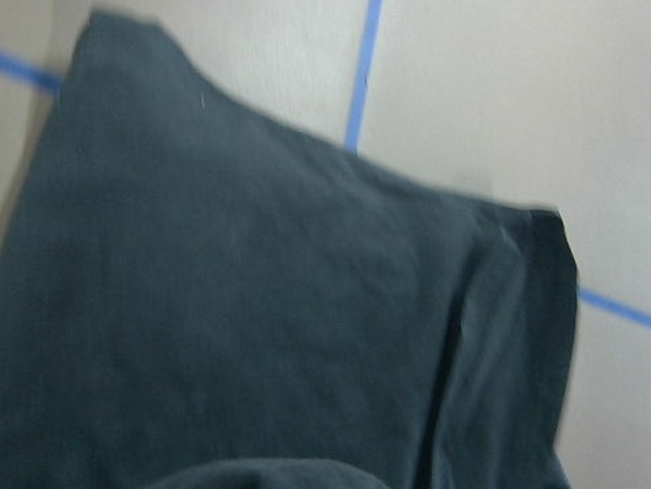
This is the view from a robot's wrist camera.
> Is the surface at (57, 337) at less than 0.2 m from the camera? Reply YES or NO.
NO
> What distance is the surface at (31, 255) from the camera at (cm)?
Looks like 27.8 cm.
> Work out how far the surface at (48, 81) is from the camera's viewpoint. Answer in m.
0.299 m.
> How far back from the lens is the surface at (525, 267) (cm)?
Around 41.3 cm.
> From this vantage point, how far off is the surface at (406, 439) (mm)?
That's 360 mm.
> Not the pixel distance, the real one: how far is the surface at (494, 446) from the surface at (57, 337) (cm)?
About 27.2 cm.
